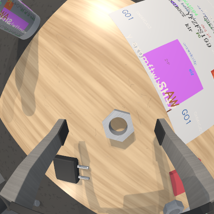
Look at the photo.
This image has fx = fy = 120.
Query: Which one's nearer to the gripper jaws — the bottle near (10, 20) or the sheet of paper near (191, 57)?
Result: Looks like the sheet of paper.
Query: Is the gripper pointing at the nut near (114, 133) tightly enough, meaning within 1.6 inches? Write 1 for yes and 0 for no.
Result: 1
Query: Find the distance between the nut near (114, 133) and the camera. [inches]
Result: Roughly 5.5 inches.
